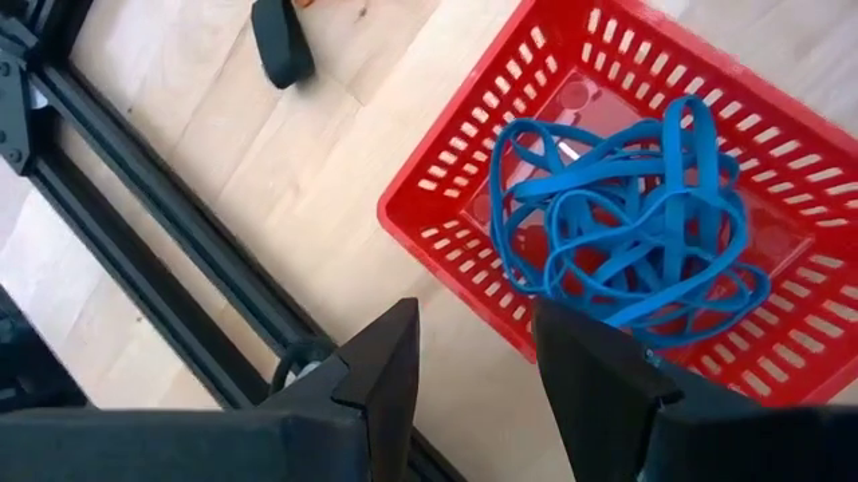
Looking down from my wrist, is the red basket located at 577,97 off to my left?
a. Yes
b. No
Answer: b. No
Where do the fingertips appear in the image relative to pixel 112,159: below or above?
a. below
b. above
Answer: a. below
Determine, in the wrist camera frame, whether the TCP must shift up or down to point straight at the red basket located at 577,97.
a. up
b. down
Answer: a. up
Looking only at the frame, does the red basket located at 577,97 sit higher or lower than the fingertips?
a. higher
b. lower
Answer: a. higher
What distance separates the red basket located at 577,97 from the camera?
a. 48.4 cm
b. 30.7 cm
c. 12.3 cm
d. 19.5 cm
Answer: d. 19.5 cm
